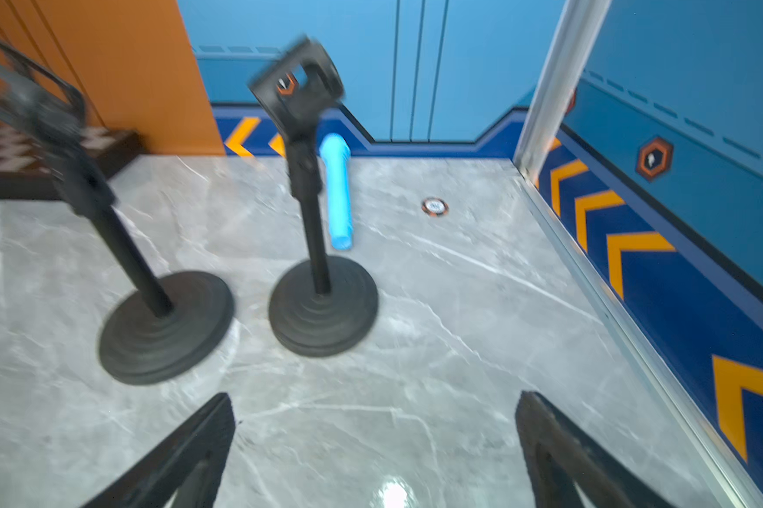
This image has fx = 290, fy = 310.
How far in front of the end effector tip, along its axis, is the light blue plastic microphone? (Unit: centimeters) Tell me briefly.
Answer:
Approximately 42 cm.
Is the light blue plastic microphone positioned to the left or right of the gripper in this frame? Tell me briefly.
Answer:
That's left.
